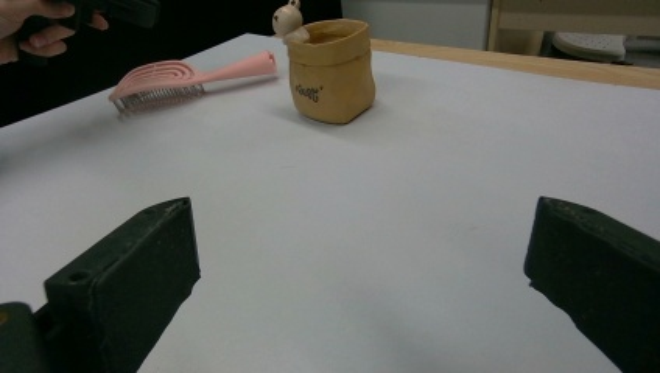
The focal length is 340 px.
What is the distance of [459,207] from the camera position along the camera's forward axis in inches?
8.38

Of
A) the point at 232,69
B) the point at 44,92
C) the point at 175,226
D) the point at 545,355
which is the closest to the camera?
the point at 175,226

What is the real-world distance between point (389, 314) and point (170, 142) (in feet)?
0.97

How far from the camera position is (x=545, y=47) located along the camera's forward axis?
168.3cm

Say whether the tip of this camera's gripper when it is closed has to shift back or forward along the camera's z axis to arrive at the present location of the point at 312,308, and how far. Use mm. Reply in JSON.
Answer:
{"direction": "forward", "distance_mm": 63}

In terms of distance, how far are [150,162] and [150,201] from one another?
6.9 centimetres

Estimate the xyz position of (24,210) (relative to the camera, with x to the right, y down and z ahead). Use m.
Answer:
(-0.269, 0.021, 0.296)

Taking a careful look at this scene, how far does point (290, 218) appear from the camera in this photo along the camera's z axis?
9.13 inches

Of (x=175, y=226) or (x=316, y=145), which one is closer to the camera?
(x=175, y=226)

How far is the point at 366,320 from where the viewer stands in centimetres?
16.5

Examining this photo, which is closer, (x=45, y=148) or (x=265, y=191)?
(x=265, y=191)

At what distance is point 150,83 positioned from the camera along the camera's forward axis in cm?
42.0

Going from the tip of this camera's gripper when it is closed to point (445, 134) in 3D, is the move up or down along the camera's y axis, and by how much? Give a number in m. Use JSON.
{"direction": "up", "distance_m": 0.052}

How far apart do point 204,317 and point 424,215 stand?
14.1cm

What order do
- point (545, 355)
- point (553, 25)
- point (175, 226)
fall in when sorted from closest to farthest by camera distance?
point (175, 226)
point (545, 355)
point (553, 25)

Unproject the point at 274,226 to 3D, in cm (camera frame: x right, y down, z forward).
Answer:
(-3.6, 2.6, 22.9)

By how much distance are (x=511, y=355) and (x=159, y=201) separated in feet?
0.85

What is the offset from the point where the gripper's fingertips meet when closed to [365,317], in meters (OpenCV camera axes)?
(0.009, 0.056, 0.054)

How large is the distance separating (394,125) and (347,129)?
0.140 feet

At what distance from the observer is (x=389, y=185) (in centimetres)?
24.1

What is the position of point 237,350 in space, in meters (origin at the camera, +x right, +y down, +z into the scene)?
(-0.045, 0.080, 0.164)

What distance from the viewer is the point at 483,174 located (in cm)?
23.3

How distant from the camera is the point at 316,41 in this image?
331mm

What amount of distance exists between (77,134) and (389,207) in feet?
1.34

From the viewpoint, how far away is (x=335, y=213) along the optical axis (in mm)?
228

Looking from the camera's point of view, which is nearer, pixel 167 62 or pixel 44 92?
pixel 167 62

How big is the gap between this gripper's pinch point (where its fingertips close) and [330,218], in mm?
114
